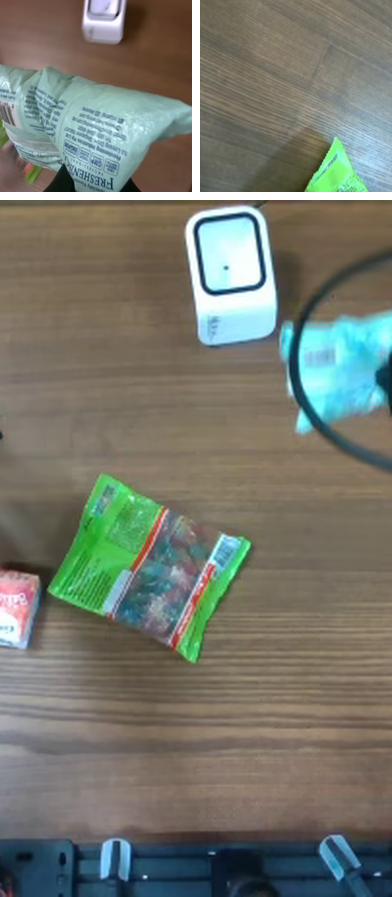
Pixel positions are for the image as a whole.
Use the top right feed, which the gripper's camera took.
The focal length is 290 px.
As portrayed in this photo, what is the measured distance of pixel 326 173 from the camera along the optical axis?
0.274 metres

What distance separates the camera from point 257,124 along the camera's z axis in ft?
0.830

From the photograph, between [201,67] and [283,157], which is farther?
[283,157]

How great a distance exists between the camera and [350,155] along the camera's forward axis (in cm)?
30.4

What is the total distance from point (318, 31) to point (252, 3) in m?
0.068

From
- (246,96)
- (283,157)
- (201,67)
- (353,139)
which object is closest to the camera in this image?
(201,67)

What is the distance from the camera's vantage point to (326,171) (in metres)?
0.274

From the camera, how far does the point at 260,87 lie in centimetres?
25.0

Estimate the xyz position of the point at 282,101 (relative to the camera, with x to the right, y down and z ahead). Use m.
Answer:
(-0.013, 0.005, 0.262)

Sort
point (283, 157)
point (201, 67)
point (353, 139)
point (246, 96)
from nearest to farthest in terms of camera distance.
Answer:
point (201, 67) → point (246, 96) → point (283, 157) → point (353, 139)

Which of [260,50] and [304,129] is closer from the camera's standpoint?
[260,50]

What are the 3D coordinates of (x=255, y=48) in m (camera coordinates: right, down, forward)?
(-0.035, -0.041, 0.244)

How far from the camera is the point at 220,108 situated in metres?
0.236

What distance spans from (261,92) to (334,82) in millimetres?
76

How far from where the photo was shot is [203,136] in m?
0.232

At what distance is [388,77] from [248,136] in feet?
0.535

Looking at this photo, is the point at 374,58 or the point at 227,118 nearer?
the point at 227,118

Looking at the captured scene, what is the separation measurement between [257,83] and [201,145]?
0.225 feet

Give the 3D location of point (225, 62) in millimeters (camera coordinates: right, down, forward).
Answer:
(-58, -28, 233)

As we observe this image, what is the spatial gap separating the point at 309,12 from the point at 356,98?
9.9 cm

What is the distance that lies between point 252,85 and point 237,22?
2.16 inches

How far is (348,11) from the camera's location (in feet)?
0.934

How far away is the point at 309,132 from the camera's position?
27.9 centimetres
